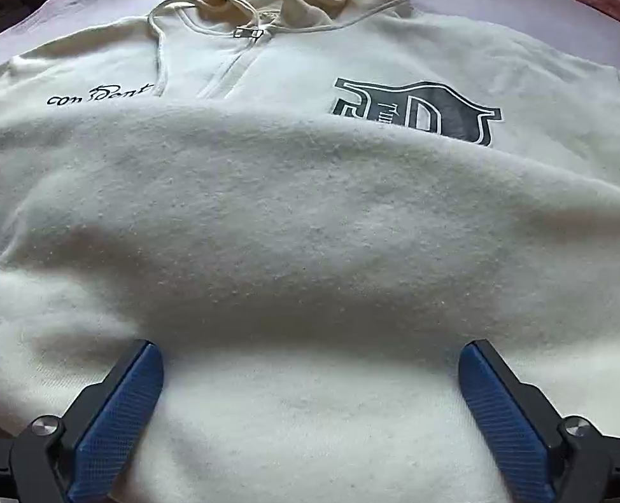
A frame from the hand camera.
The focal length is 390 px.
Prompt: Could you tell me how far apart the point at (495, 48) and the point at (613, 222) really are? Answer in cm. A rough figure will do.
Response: 18

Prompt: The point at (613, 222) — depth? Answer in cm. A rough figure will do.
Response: 13

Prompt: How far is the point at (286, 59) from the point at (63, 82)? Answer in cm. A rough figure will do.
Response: 21

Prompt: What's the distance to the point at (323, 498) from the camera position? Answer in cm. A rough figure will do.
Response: 8

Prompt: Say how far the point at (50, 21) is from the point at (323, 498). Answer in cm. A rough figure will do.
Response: 76

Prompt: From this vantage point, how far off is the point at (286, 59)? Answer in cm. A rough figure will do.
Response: 25

